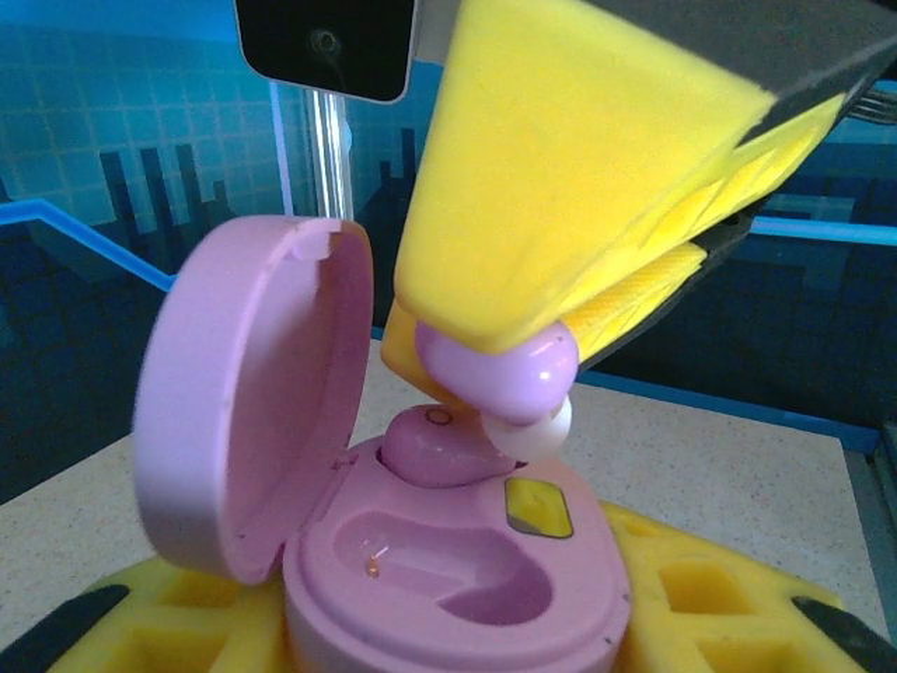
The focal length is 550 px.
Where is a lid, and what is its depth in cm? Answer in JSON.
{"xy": [272, 449], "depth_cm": 6.7}
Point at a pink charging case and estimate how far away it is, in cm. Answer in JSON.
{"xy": [409, 578], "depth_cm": 6.1}
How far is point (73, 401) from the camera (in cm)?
54.7
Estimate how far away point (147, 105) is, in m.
0.57
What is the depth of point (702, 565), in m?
0.07
